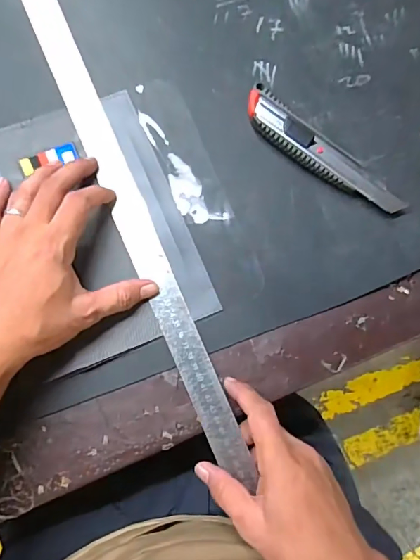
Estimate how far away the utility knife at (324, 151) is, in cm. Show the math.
Edge pixels: (249, 91), (401, 212)
True size across the line of sight ≈ 17.9 cm
Size in the image = √((401 - 249)² + (212 - 91)²) = 194 px
Focal length ≈ 430 px
Depth = focal length × true size / size in the image = 430 × 17.9 / 194 = 39.7 cm
